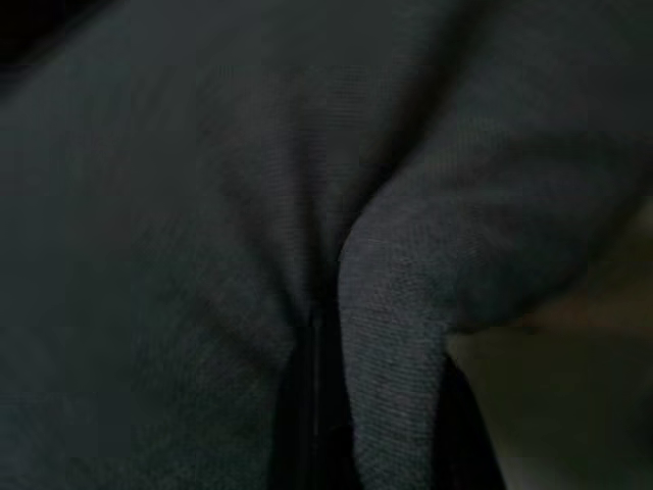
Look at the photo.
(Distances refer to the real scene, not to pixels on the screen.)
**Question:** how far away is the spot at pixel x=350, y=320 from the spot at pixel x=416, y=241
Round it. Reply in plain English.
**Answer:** They're about 2 centimeters apart.

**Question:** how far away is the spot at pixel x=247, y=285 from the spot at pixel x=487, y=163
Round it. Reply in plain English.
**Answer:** They're about 6 centimeters apart.

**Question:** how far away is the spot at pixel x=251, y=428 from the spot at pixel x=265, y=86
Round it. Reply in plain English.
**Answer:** They're about 8 centimeters apart.

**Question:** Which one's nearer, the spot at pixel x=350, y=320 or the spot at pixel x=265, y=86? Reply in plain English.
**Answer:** I'd say the spot at pixel x=350, y=320.

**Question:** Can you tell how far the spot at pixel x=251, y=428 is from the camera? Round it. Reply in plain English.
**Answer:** It's roughly 8 centimeters from the lens.

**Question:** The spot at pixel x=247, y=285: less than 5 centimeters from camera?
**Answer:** Nope

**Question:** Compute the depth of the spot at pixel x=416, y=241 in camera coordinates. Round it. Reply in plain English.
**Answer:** Depth: 8 centimeters.

